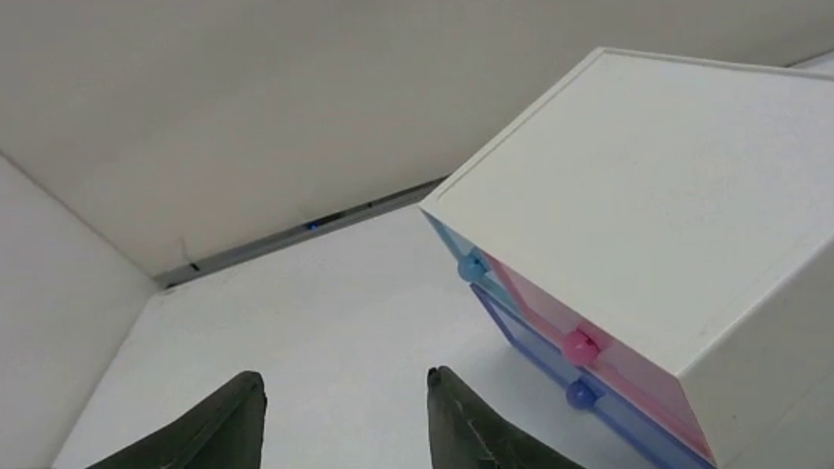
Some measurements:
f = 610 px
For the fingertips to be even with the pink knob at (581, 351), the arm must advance 98 mm.
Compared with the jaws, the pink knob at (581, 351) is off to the right.
